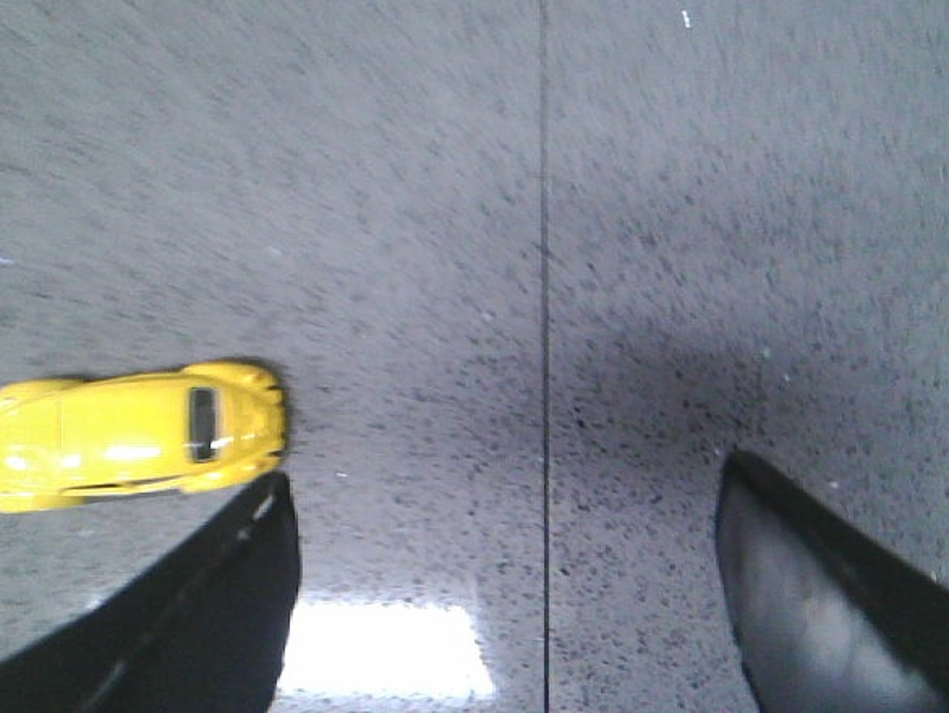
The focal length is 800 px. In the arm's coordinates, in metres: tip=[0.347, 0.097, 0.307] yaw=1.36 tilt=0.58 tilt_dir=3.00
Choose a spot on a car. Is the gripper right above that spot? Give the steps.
Car: at (198, 428)
Where the gripper would land: (542, 499)
Offset right in the image ≈ -0.116 m
Offset up in the image ≈ 0.027 m
Image right, in the arm's axes = (cos(yaw), sin(yaw)) = (cos(1.36), sin(1.36)) = (0.209, 0.978)
Image up, in the arm's axes = (-sin(yaw), cos(yaw)) = (-0.978, 0.209)
Move = offset right · image right + offset up · image up = -0.116 · (0.209, 0.978) + 0.027 · (-0.978, 0.209) = (-0.051, -0.108) m
Goal = tip + move = (0.347, 0.097) + (-0.051, -0.108) = (0.296, -0.011) m
Distance to move = √((-0.051)² + (-0.108)²) = 0.119 m
Lined up (within 0.02 m)? 0.119 ≥ 0.02, so no
